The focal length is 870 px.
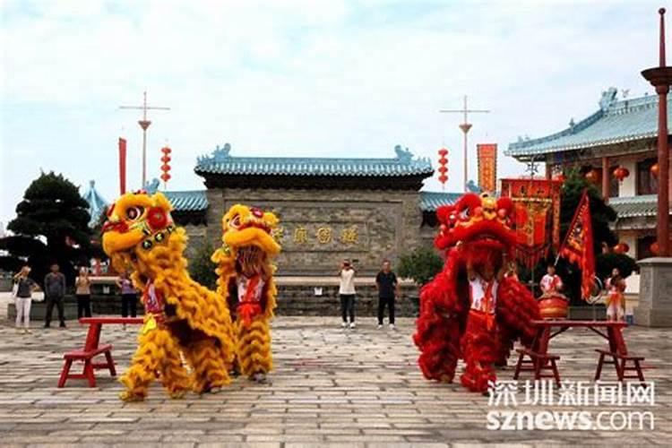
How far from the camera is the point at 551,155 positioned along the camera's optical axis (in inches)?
1497

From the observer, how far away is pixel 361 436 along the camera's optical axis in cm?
646

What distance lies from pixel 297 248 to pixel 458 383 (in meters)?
22.2

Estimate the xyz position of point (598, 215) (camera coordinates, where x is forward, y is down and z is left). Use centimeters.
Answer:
(2239, -22, -672)

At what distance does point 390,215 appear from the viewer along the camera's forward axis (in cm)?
3209

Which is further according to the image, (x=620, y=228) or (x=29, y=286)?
(x=620, y=228)

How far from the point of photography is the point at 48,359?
1192 cm

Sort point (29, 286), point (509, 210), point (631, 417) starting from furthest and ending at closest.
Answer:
point (29, 286)
point (509, 210)
point (631, 417)

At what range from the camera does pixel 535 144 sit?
38.1 meters

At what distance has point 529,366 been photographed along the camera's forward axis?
10797mm

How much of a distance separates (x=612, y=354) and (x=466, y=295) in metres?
1.71

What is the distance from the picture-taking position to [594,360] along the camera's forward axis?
12172 mm

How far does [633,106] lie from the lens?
37719 mm

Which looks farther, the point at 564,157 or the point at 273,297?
the point at 564,157

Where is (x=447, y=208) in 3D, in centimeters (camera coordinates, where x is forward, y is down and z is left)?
(972, -17, -124)

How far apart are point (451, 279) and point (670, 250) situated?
22.5m

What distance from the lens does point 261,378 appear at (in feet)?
31.1

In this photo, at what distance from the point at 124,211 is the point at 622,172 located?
3000cm

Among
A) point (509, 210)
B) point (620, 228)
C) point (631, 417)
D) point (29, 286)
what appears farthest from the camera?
point (620, 228)

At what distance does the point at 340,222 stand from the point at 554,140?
12.0 meters

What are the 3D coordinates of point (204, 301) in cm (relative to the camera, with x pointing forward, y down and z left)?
(883, 78, 133)

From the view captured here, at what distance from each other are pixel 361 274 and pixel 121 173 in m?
9.28

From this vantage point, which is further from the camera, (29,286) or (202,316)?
(29,286)
